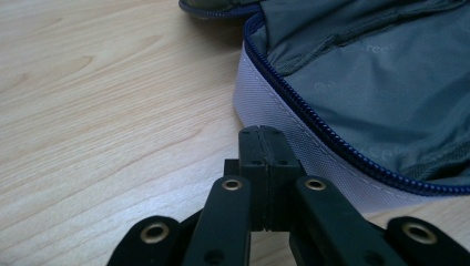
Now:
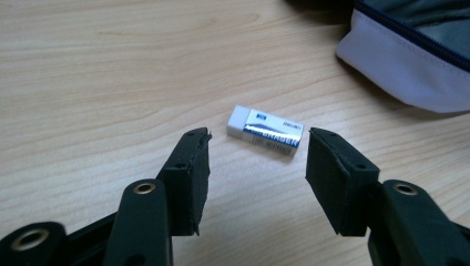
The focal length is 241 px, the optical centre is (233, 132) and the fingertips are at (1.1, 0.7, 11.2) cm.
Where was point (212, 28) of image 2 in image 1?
[16, 90]
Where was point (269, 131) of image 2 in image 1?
out of view
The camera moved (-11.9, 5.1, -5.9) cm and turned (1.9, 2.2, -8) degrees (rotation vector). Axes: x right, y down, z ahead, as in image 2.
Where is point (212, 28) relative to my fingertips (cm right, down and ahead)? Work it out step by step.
Same point in image 1: (16, 90)
Lens distortion: small
Without the rotation = (16, 90) rotated by (-1.9, -2.2, 8) degrees = (8, 66)
Parallax in x = 8 - 212 = -204 px
Pixels from centre = 8 - 233 = -225 px
Depth = (focal length * move right - pixels from centre * move ahead) / parallax = (241 * (-11.9) - (-225) * (-5.9)) / (-204) = (-2867.9 - 1327.5) / (-204) = -4195.4 / (-204) = 20.6 cm
Right of the camera ~ -1.9 cm
Down from the camera ~ -9.0 cm
From the fingertips = (right, down, depth) - fingertips = (-1.9, -9.0, 20.6) - (1.1, 0.7, 11.2) = (-3.0, -9.7, 9.4) cm
If I closed now, would that point be between the fingertips? no
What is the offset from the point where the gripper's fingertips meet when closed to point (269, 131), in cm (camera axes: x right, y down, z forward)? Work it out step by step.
Same point in image 1: out of view, so can't triangulate
Depth by eye ~ 13.8 cm
Right of the camera = (x - centre x) * depth / focal length = (269 - 233) * 13.8 / 241 = 2.1 cm
Down from the camera = (y - centre y) * depth / focal length = (131 - 132) * 13.8 / 241 = -0.1 cm
From the fingertips = (right, down, depth) - fingertips = (2.1, -0.1, 13.8) - (1.1, 0.7, 11.2) = (1.0, -0.8, 2.6) cm
If I closed now, would that point be between the fingertips? no
